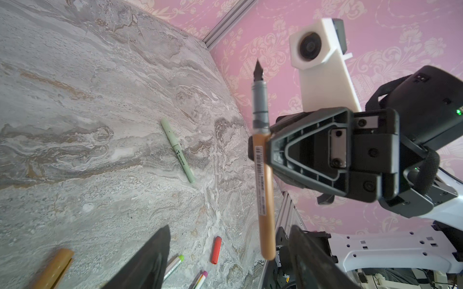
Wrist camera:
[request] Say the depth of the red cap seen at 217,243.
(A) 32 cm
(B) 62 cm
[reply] (A) 32 cm
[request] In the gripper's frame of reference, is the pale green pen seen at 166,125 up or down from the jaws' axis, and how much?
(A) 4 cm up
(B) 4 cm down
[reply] (B) 4 cm down
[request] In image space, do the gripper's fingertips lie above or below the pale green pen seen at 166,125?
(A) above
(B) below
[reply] (B) below
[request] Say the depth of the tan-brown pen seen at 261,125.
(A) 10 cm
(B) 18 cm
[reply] (A) 10 cm
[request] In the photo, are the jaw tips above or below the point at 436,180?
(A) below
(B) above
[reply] (A) below
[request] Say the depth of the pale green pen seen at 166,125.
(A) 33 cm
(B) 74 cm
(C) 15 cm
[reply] (A) 33 cm
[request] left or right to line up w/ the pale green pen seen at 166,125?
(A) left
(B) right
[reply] (A) left
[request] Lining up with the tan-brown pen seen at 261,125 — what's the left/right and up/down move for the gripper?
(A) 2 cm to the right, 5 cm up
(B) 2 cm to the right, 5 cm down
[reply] (A) 2 cm to the right, 5 cm up
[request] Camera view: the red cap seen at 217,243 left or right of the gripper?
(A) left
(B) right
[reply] (A) left
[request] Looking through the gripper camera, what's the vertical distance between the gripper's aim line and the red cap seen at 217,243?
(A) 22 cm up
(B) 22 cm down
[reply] (B) 22 cm down
